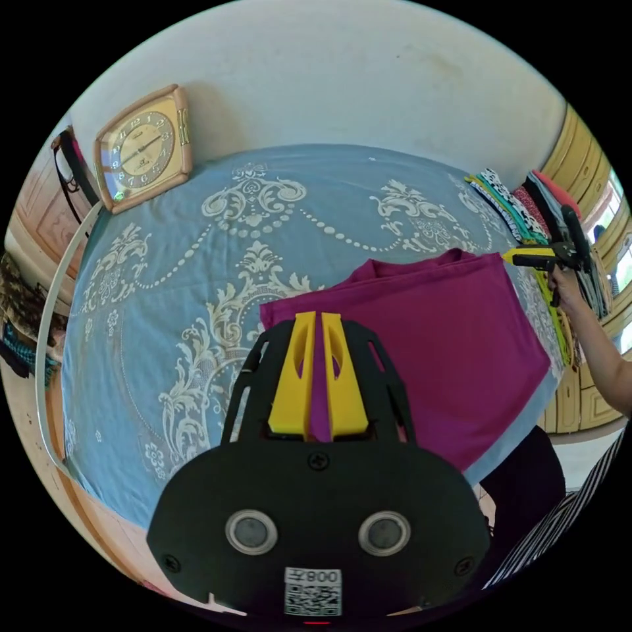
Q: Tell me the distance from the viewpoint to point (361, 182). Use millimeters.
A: 430 millimeters
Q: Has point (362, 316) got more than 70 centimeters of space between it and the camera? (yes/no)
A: No
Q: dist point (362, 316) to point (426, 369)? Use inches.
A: 5.2 inches
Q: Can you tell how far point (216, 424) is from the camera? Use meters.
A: 0.208 meters
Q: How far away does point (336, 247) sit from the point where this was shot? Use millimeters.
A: 336 millimeters
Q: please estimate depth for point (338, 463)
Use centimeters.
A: 4.6 centimeters
